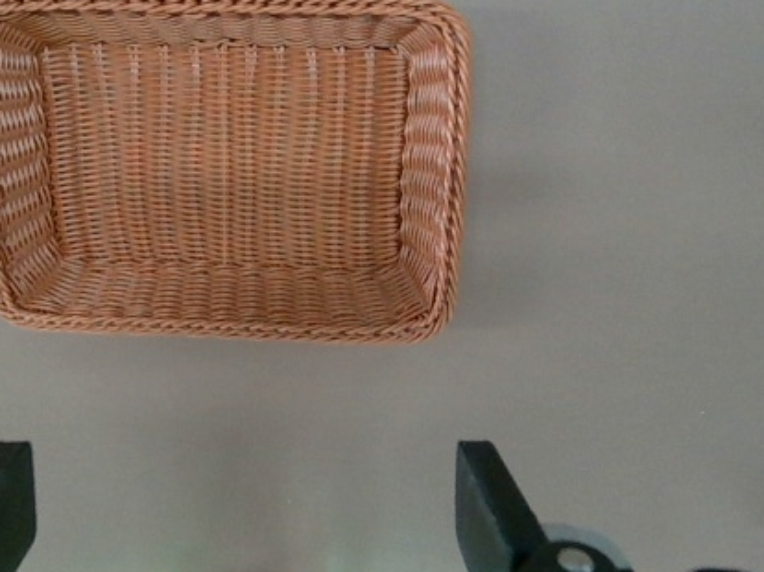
Q1. Does the end effector have to travel left to line up with the brown wicker basket at 214,0? Answer yes or no.
A1. Yes.

Q2. In the eye-in-hand camera, how far vertically is the brown wicker basket at 214,0 from the gripper's approach line in mm? A rough figure will do. Just the number. Count up as positive.
A2. +157

Q3. Still short of the brown wicker basket at 214,0 after the jaws advance 400 millimetres straight ahead? Answer yes or no.
A3. No.

